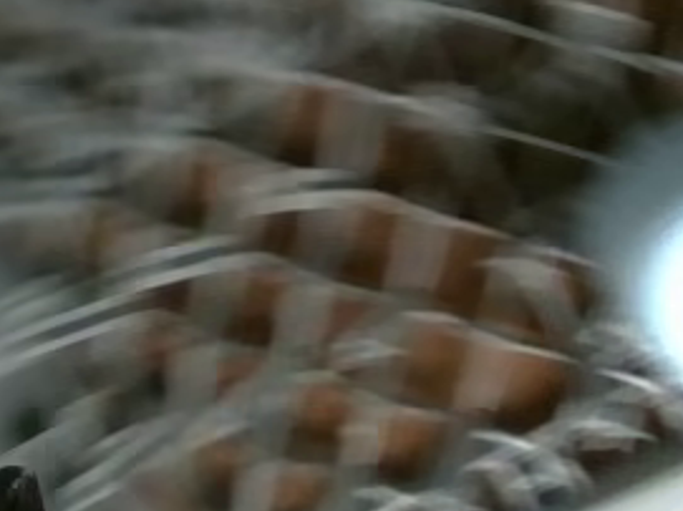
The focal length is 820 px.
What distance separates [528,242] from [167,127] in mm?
151

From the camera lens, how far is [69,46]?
1.111ft

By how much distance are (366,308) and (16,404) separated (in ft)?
0.527

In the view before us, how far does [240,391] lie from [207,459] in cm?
3.4

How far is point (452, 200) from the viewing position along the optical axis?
1.031 ft

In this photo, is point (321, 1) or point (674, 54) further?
point (321, 1)

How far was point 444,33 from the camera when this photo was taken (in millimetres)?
304

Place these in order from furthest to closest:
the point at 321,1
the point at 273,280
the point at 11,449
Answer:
the point at 11,449 → the point at 273,280 → the point at 321,1

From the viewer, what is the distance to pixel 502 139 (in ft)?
1.003

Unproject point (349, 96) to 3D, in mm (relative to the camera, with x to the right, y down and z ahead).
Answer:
(3, -62, 316)

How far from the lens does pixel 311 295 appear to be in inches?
13.14

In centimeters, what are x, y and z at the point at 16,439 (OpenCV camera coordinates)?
(-14.0, 7.9, 36.1)

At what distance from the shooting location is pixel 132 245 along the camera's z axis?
1.136ft

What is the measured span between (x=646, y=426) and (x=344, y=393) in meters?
0.118

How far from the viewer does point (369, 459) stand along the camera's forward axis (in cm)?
33.6

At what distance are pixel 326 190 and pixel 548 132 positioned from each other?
3.49 inches

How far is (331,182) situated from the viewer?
1.063 ft

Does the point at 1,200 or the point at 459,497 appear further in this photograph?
the point at 1,200

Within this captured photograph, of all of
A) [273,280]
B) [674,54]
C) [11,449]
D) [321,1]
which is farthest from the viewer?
[11,449]

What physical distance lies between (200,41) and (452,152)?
4.33 inches

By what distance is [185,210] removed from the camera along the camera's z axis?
0.339 metres

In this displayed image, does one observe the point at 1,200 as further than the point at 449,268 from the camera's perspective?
Yes

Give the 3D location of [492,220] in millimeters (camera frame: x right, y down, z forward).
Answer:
(58, -14, 311)
